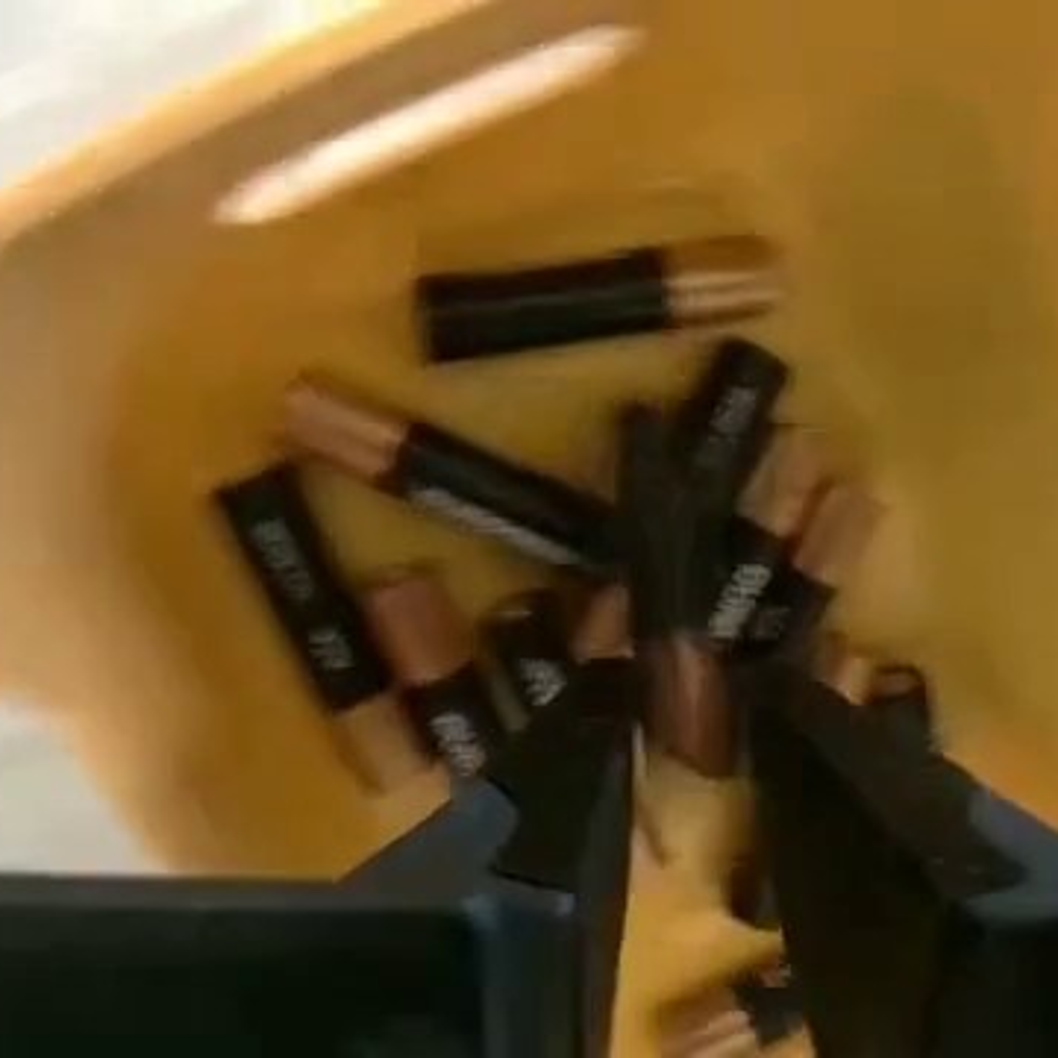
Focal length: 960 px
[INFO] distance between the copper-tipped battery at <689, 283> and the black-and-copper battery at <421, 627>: 5 centimeters.
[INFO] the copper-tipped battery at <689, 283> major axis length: 4 centimeters.
